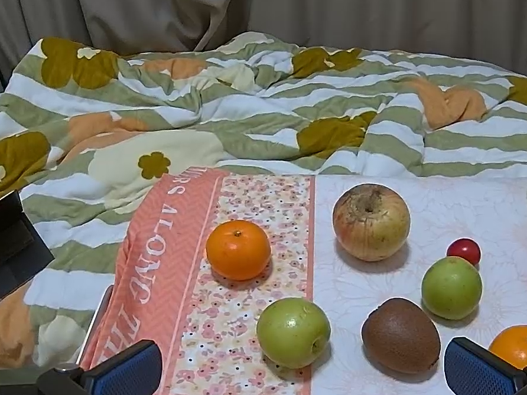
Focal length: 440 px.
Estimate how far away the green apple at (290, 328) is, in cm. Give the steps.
Physical span ≈ 5.3 cm
Edges: (267, 306), (318, 356)
Span in pixels = √((318 − 267)² + (356 − 306)²) = 71 px
Depth = focal length × physical span / span in pixels = 440 × 5.3 / 71 = 32.8 cm
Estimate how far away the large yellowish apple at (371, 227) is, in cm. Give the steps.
Physical span ≈ 7.2 cm
Edges: (371, 183), (371, 261)
Span in pixels = 261 − 183 = 78 px
Depth = focal length × physical span / span in pixels = 440 × 7.2 / 78 = 40.6 cm
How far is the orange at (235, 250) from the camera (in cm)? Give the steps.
Physical span ≈ 5.7 cm
Edges: (205, 250), (270, 250)
Span in pixels = 270 − 205 = 65 px
Depth = focal length × physical span / span in pixels = 440 × 5.7 / 65 = 38.6 cm
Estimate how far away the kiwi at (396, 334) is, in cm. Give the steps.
Physical span ≈ 6.2 cm
Edges: (373, 311), (430, 368)
Span in pixels = √((430 − 373)² + (368 − 311)²) = 81 px
Depth = focal length × physical span / span in pixels = 440 × 6.2 / 81 = 33.7 cm
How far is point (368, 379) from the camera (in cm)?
32.9
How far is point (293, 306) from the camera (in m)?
0.324
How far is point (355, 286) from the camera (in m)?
0.400
